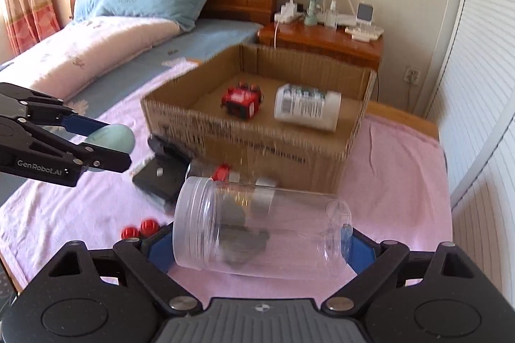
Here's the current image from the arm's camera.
hey which is further back, the cardboard box or the white bottle at x=311, y=107
The white bottle.

What's the straight distance from the white bottle at x=311, y=107 over to the cardboard box at x=305, y=159?
0.107 m.

What's your best estimate of how long the white bottle at x=311, y=107 is?
0.082 m.

